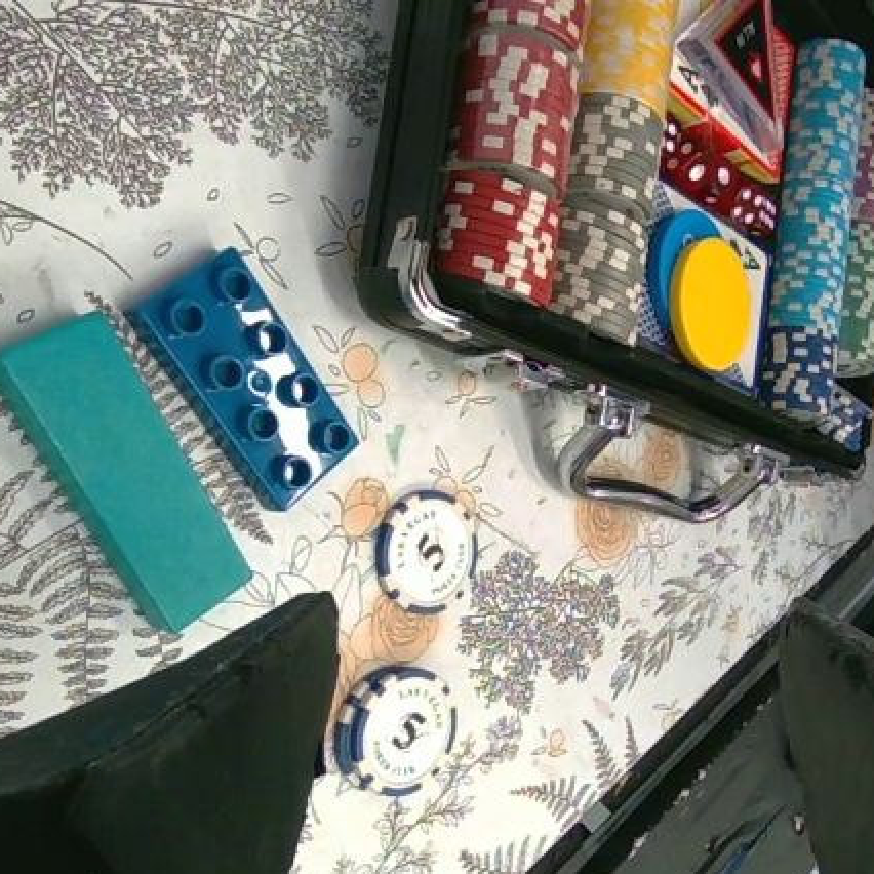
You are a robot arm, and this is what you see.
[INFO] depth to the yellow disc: 333 millimetres
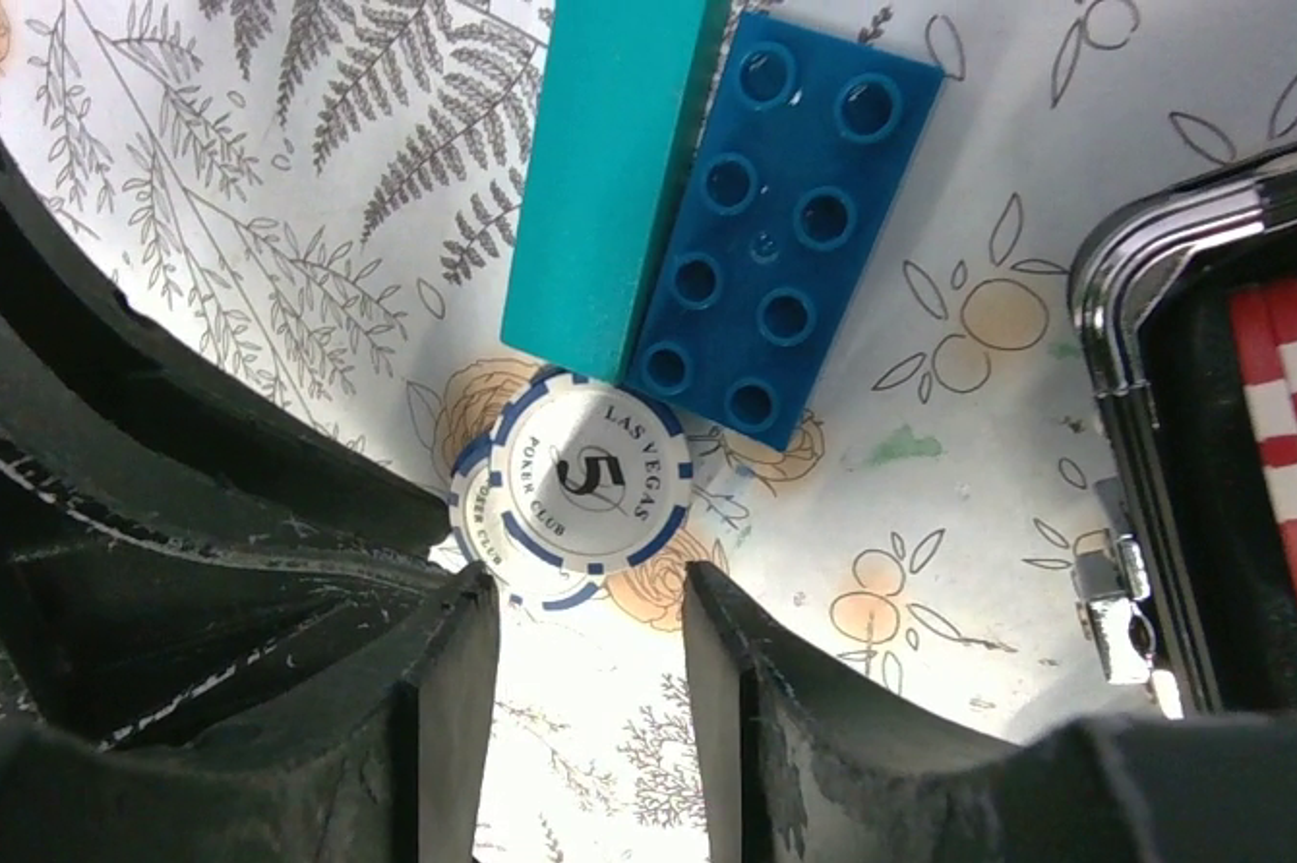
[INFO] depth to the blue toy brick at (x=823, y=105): 126 millimetres
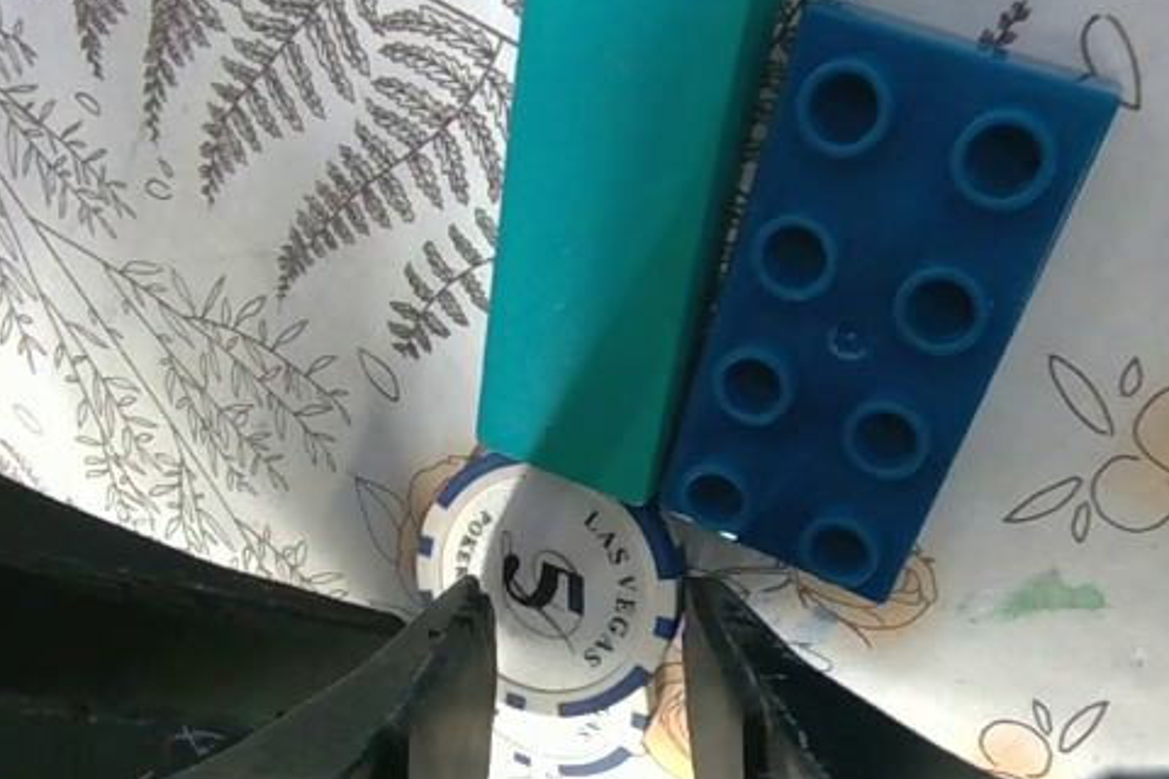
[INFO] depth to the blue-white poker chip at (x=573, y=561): 147 millimetres
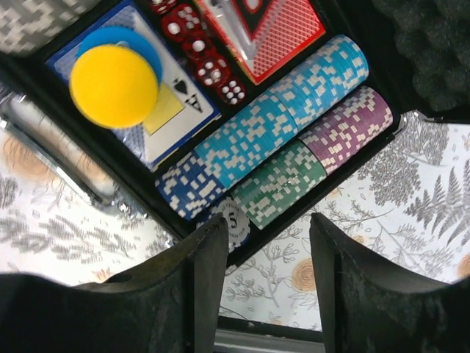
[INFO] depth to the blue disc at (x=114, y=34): 192 millimetres
